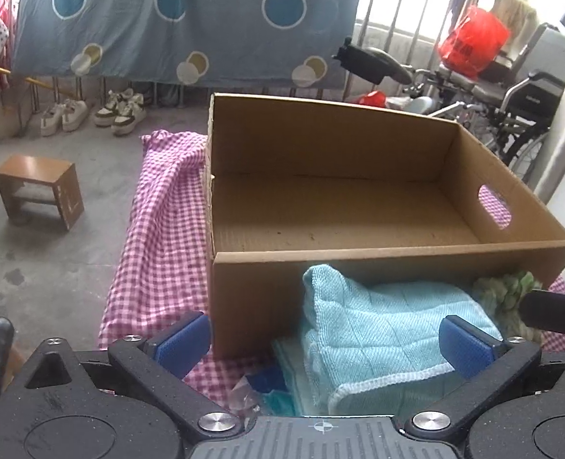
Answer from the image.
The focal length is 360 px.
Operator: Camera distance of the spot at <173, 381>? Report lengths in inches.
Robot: ~2.8 inches
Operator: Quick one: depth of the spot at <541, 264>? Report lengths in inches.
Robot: ~11.0 inches
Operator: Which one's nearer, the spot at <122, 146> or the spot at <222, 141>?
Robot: the spot at <222, 141>
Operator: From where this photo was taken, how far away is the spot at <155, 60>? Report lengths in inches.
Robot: ~58.5 inches
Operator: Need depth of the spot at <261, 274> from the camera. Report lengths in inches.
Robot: ~8.5 inches
